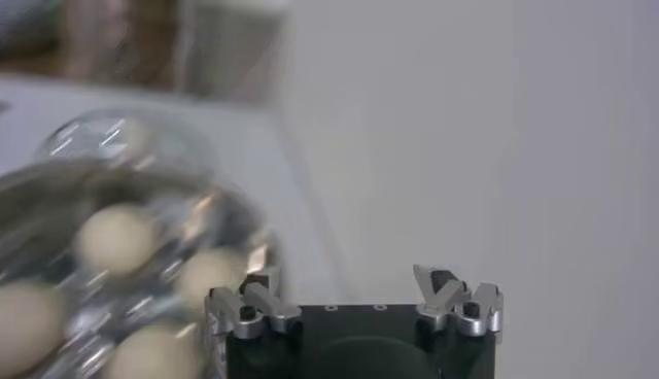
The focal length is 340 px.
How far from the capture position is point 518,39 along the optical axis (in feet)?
1.192

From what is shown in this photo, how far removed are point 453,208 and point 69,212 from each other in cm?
45.2

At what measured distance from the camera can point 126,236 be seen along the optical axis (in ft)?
1.162

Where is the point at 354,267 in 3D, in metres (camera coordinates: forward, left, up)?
(0.622, -0.041, -0.130)

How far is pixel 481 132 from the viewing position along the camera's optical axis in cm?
40.2

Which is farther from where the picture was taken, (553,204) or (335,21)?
(335,21)

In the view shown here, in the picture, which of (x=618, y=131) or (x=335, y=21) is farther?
(x=335, y=21)

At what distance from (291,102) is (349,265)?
44.3cm

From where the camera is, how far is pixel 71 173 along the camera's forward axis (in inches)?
13.69

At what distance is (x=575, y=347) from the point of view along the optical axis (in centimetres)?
31.8

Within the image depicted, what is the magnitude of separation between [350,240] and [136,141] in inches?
17.67

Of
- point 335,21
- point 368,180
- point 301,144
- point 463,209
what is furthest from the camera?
point 301,144

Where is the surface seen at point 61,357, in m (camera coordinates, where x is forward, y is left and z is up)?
(0.310, 0.250, -0.149)

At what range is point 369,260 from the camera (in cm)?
58.7

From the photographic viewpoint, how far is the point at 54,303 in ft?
1.021

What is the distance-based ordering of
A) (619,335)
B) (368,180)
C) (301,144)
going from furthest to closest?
(301,144)
(368,180)
(619,335)

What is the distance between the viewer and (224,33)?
130.7 cm

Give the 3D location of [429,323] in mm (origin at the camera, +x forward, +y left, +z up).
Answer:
(148, -43, -56)

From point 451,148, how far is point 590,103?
0.158 metres

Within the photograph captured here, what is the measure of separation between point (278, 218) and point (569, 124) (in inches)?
19.69

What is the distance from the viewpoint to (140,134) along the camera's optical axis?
65.4cm

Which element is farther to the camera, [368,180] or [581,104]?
[368,180]

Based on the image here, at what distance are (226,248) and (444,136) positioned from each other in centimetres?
31.1
